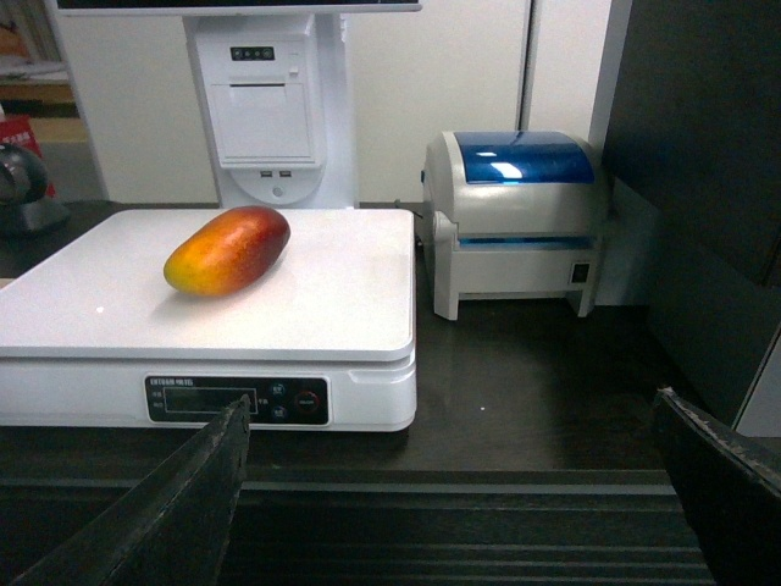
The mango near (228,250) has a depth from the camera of 38.3cm.
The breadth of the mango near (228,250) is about 5.8cm.
